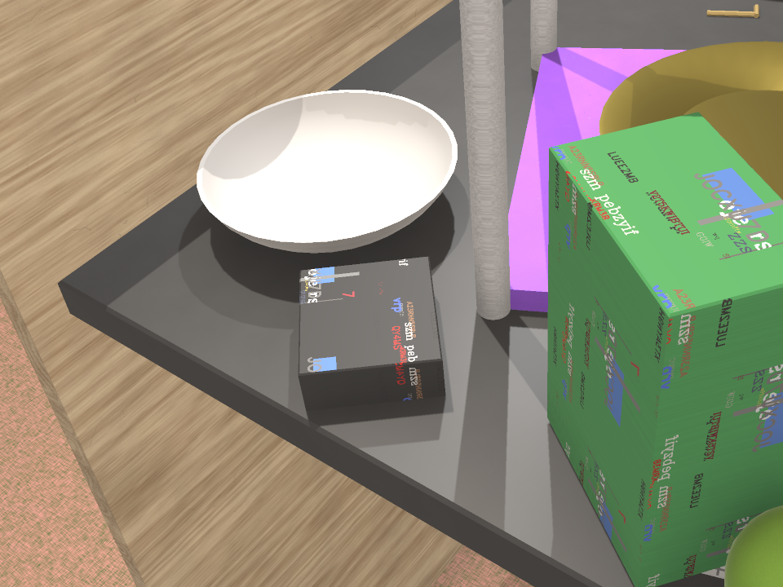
### What's the distance from my viewpoint to the hex key @ (736, 13)?
76.8 centimeters

### What's the distance from my viewpoint to the box @ (666, 340)?
32.8 centimeters

### What's the distance from my viewpoint to the bowl @ (327, 169)?
66.7 centimeters

### What's the distance from my viewpoint to the surface at (57, 549)?
146.4 centimeters

### What's the distance from my viewpoint to the surface at (528, 143)?
64.9 centimeters

### What's the distance from my viewpoint to the surface at (318, 327)?
52.5 centimeters

